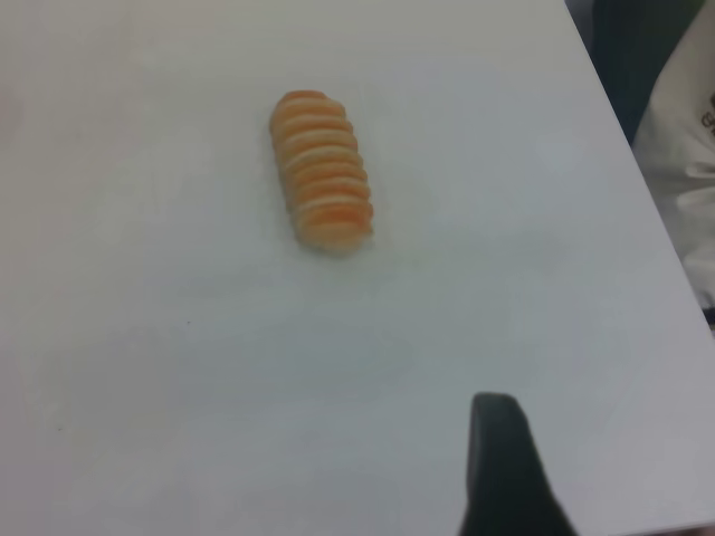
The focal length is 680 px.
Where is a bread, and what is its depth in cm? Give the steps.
Position in the image: (324, 178)
Endpoints: (282, 180), (363, 162)
Size in the image = √((363 - 282)² + (180 - 162)²) = 83 px
Real size ≈ 6.2 cm
Distance from the camera = focal length × real size / size in the image = 680 × 6.2 / 83 = 50.8 cm
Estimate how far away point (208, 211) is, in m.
0.522
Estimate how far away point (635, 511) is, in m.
0.408
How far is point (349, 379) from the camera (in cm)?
45.1
